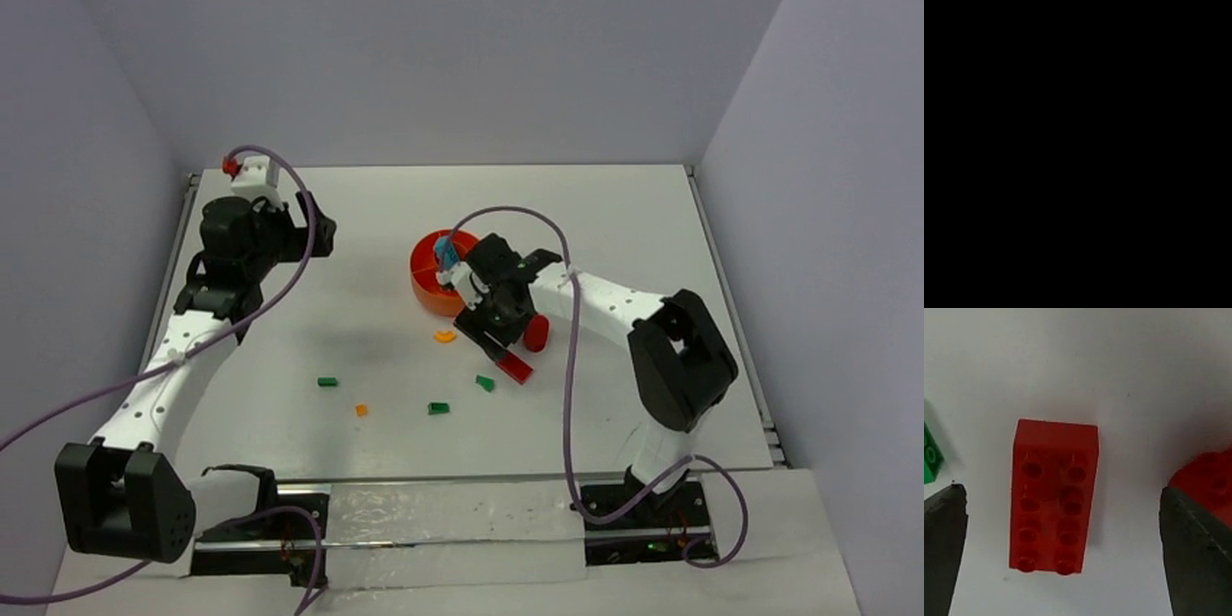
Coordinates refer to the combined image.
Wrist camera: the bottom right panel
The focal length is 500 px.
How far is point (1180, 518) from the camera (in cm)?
11.7
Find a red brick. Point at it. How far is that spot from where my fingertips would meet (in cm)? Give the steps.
Where the fingertips would meet: at (1060, 496), depth ≈ 14.9 cm
Red brick: at (1054, 496), depth ≈ 19.3 cm
Forward = object depth - fingertip depth = 19.3 - 14.9 = 4.4 cm
Right of the fingertips ≈ -0.4 cm
Down from the fingertips ≈ 0.5 cm
Straight-line distance = √(forward² + right² + down²) = √(4.4² + (-0.4)² + 0.5²) = 4.4 cm
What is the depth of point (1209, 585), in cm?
8.9
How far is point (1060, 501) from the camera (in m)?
0.19
